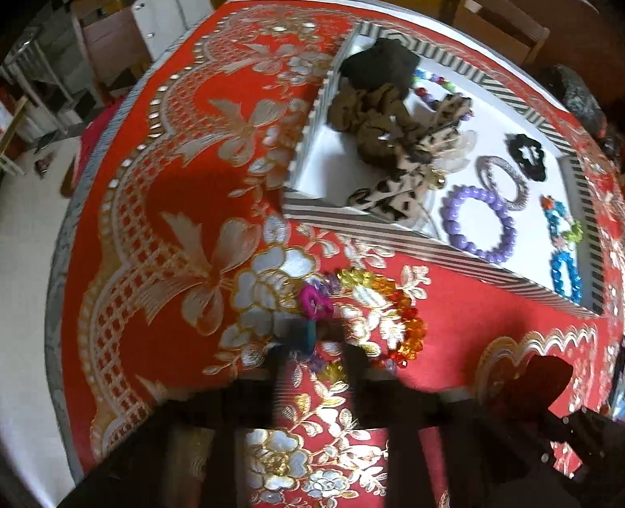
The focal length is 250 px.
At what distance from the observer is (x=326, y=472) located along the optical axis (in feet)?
0.352

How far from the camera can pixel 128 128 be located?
0.153 metres

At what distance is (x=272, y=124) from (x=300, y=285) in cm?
11.5

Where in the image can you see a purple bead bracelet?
(478, 221)

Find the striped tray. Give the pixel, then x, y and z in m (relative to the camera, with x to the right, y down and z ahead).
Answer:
(399,239), at (0.044, -0.008, 0.123)

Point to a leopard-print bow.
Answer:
(403, 184)

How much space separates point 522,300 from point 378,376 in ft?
0.533

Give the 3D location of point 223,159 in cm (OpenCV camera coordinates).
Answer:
(-5.9, -6.3, 15.0)

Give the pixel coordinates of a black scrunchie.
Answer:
(526, 154)

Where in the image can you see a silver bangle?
[504, 182]

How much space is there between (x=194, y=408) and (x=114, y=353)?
0.103m

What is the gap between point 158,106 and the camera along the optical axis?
0.524 feet

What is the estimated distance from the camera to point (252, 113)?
16.3cm

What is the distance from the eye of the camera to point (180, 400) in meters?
0.064

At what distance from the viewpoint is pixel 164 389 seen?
11.2 cm

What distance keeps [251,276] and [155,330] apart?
6.8 cm

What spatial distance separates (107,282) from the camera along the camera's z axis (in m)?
0.123

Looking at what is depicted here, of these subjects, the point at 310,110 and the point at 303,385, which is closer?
the point at 303,385

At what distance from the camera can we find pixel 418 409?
0.201ft

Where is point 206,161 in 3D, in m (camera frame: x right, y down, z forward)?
(-0.072, -0.063, 0.149)

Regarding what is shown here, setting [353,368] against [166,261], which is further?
[166,261]

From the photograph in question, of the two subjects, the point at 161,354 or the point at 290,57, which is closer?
the point at 161,354
